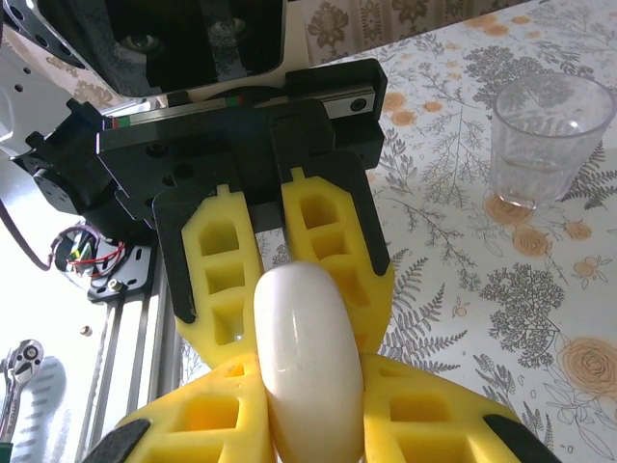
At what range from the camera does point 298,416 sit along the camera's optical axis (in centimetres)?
7.0

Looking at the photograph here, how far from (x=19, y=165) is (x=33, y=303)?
0.17 m

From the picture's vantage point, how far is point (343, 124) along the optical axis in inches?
5.54

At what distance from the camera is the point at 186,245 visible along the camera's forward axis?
0.10 m

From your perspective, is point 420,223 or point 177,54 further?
point 420,223

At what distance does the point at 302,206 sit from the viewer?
0.363 ft

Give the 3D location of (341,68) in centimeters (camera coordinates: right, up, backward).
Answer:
(1.0, 5.6, -12.8)

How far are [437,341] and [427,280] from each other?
0.06m

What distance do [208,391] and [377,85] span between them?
0.11 meters

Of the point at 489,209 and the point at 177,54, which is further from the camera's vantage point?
the point at 489,209

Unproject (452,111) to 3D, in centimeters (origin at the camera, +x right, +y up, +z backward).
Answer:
(16.9, 14.3, -44.7)

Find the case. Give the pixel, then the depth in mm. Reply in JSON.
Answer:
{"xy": [307, 357], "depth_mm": 72}

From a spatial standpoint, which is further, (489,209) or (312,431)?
(489,209)

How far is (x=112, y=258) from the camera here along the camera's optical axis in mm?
409

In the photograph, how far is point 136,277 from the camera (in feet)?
1.28

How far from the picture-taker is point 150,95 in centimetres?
9.1

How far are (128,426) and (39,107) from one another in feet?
1.09

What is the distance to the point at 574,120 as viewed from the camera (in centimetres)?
31.4
